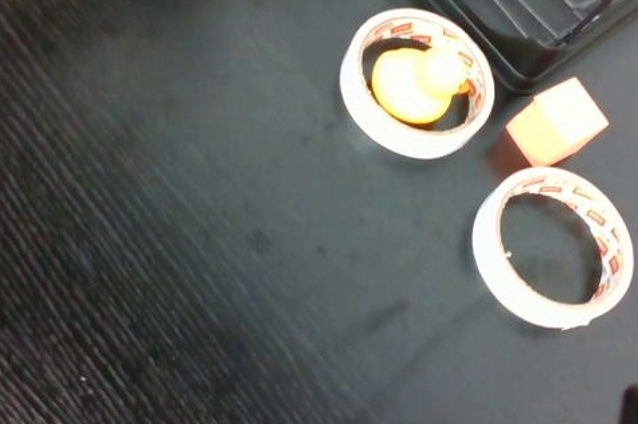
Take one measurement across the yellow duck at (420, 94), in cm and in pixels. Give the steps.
Actual size ≈ 4.4 cm
Edges: (420, 50), (420, 124)
Size in the image = 124 − 50 = 74 px
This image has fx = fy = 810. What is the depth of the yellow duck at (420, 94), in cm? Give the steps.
Depth = focal length × actual size ÷ size in the image = 810 × 4.4 ÷ 74 = 48.2 cm
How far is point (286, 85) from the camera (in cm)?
48.2
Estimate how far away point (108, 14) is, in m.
0.463
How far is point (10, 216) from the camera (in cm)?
40.6
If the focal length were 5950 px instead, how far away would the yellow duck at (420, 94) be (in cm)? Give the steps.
Depth = focal length × actual size ÷ size in the image = 5950 × 4.4 ÷ 74 = 353.8 cm
